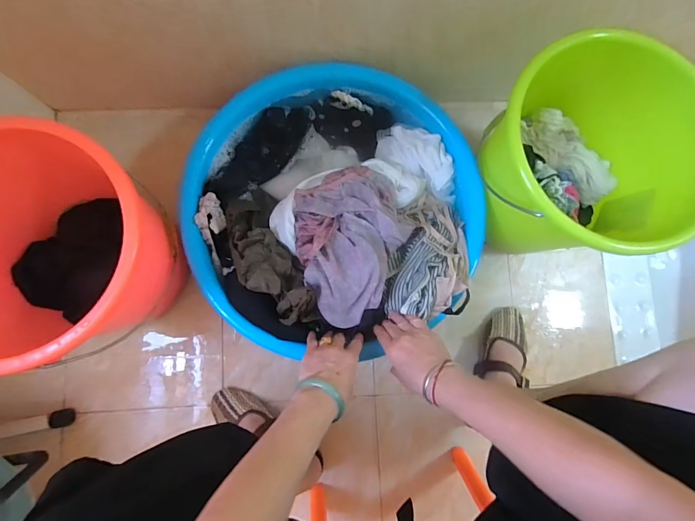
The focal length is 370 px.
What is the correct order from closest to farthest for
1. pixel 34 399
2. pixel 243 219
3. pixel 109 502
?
pixel 109 502 < pixel 243 219 < pixel 34 399

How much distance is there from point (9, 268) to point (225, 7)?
535mm

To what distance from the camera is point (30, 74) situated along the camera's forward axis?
0.662m

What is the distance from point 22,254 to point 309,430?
1.933 feet

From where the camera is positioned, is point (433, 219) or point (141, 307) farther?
point (433, 219)

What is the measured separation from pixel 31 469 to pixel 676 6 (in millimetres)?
1211

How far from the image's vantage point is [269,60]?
0.652 m

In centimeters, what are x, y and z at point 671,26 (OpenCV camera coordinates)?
(54.0, -39.0, 61.6)

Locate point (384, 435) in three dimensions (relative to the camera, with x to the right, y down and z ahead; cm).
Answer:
(7.3, 34.4, 72.9)

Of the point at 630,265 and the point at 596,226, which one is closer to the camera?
the point at 596,226

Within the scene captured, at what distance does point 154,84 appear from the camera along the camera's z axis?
0.715m

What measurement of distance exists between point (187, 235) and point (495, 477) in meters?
0.576

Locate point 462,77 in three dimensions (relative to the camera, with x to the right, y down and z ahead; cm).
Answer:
(22.3, -35.6, 72.0)

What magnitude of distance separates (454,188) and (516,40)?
0.265 m

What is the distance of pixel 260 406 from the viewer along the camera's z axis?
0.703 meters

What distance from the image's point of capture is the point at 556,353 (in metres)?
0.775

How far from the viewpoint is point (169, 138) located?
2.585ft

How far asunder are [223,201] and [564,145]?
627 mm

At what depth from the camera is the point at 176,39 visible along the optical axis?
2.022 ft

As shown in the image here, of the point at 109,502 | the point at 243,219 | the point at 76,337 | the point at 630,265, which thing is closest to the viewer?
the point at 109,502

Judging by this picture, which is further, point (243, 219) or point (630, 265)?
point (630, 265)

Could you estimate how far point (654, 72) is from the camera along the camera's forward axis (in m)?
0.572

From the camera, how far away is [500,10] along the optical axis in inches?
22.43
